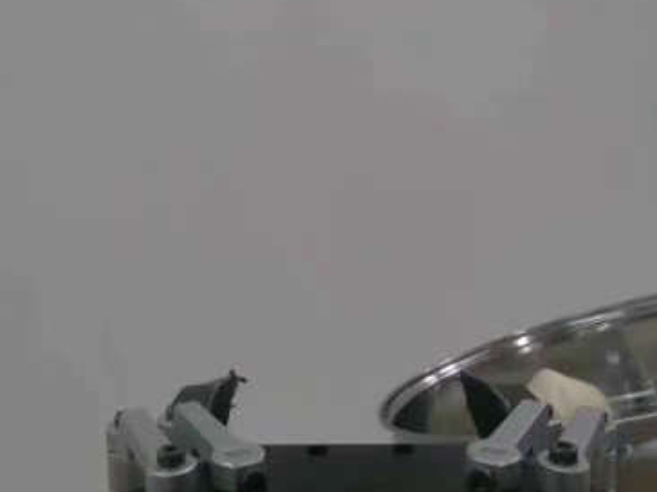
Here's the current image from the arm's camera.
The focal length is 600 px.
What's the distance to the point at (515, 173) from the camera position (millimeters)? I'd say 683 millimeters.
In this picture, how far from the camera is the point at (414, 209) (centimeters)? It's roughly 66.4 centimeters from the lens.
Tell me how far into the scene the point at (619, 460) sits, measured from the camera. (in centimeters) It's roughly 23.5 centimeters from the lens.
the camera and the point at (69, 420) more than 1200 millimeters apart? no
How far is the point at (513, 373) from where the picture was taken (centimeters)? The depth is 47.8 centimeters.
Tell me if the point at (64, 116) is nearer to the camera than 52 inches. yes
